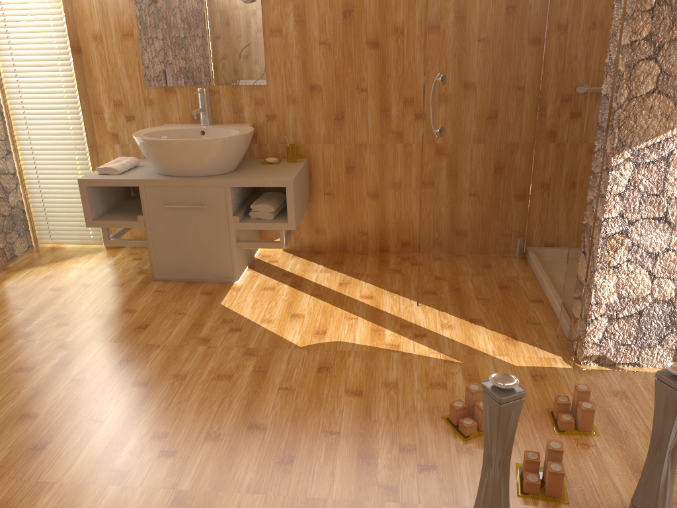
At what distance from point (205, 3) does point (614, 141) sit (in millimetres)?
2224

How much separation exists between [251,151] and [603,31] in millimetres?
1991

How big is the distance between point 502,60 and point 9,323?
2646mm

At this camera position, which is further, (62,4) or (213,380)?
(62,4)

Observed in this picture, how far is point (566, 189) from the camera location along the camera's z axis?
3299mm

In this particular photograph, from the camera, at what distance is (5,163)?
11.3 ft

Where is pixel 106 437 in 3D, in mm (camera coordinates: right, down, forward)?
(-786, 620, 1983)

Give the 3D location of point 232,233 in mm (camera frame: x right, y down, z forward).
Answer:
(-554, -109, 3063)

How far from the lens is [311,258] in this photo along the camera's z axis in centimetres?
348

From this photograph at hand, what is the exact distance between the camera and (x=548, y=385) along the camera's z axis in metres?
2.21

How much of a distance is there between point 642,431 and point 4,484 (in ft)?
6.69

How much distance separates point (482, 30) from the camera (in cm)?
261

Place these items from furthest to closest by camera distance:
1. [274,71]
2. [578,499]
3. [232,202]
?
[274,71]
[232,202]
[578,499]

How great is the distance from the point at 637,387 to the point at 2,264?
11.0ft

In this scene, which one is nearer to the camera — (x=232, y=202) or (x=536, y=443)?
(x=536, y=443)

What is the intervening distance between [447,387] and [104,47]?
262cm

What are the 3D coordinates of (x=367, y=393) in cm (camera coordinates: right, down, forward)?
(11, 52, 219)

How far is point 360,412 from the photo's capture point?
6.82ft

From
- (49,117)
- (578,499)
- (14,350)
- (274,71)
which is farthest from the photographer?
(49,117)

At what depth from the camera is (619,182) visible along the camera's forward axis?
79.9 inches

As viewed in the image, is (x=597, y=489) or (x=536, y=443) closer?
(x=597, y=489)

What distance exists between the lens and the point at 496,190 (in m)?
3.03

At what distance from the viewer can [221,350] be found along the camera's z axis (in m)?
2.50
